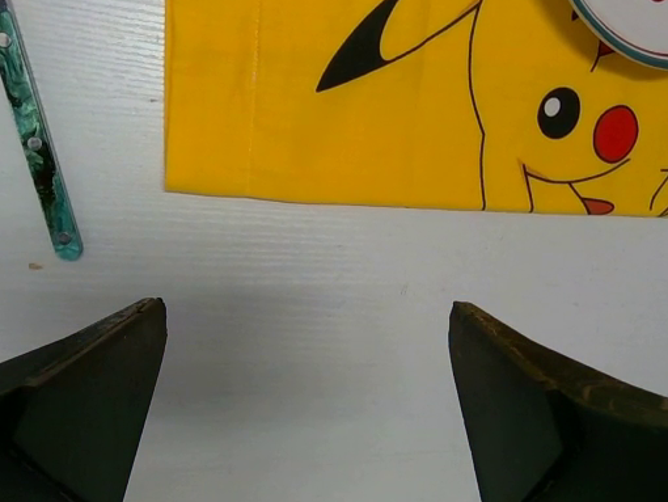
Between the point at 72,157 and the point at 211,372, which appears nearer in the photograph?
the point at 72,157

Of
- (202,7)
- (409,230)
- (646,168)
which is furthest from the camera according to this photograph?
(646,168)

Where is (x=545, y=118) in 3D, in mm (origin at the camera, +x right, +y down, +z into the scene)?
(126, -79, 308)

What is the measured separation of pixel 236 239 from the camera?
277 millimetres

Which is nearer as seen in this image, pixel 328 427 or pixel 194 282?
pixel 194 282

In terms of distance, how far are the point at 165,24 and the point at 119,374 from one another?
0.626 ft

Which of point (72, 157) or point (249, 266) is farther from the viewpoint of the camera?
point (249, 266)

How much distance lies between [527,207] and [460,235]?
0.046m

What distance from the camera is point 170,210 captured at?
265 mm

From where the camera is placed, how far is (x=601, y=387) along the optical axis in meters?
0.084

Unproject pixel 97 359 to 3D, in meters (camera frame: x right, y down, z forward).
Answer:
(-0.049, 0.023, 0.105)

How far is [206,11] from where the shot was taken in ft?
0.814

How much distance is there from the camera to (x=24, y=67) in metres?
0.230

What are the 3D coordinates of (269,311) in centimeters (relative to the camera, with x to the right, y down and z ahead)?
(-3.7, 3.4, 29.0)

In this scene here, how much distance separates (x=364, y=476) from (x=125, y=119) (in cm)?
25.6

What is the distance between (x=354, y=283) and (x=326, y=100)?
0.104m

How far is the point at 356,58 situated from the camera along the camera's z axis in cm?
27.1

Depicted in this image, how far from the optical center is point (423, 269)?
1.016 ft

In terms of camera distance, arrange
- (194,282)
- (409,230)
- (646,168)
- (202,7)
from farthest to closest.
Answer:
(646,168), (409,230), (194,282), (202,7)

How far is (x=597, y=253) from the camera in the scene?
34.0 cm

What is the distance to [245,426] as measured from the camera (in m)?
0.301

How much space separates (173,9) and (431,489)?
32.8 centimetres

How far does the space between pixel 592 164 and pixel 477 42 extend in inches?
4.28
